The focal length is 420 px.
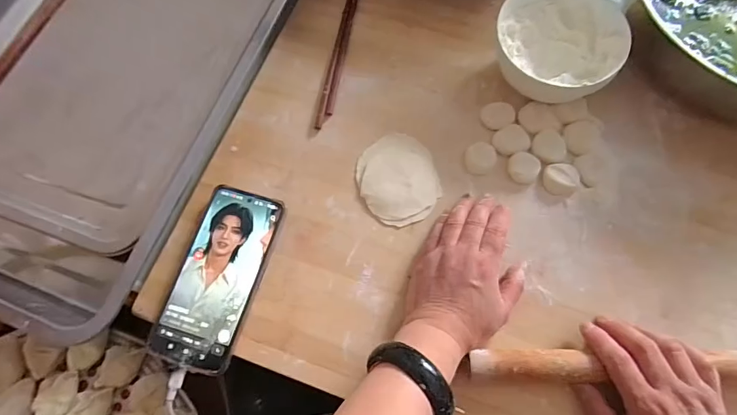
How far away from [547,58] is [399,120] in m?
0.169

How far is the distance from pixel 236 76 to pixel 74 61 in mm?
211

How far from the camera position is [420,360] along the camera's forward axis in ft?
0.976

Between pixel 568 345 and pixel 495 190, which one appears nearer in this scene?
pixel 568 345

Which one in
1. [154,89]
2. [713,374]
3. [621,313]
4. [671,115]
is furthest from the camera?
[154,89]

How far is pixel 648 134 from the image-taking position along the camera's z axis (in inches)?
17.00

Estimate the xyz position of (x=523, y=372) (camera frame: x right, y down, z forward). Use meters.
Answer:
(0.128, 0.136, 0.340)

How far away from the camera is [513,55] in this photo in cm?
44.2

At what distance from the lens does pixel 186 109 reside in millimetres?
479

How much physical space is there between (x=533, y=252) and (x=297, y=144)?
10.34 inches

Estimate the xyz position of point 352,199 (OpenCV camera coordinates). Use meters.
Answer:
(-0.016, -0.008, 0.426)

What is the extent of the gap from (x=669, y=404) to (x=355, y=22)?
479mm

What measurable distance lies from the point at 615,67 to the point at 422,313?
297mm

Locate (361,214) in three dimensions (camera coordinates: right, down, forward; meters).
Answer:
(-0.007, 0.007, 0.420)

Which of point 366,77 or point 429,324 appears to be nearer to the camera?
point 429,324

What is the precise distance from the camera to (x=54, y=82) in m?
0.520

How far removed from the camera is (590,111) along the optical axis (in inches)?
17.21

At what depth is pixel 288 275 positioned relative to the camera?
0.402 meters

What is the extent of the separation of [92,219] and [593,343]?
0.491m

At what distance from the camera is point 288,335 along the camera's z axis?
1.261 feet

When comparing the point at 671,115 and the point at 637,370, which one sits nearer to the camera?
the point at 637,370

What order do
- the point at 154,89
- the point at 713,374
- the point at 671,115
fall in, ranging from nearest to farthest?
the point at 713,374, the point at 671,115, the point at 154,89

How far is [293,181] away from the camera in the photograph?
17.24 inches
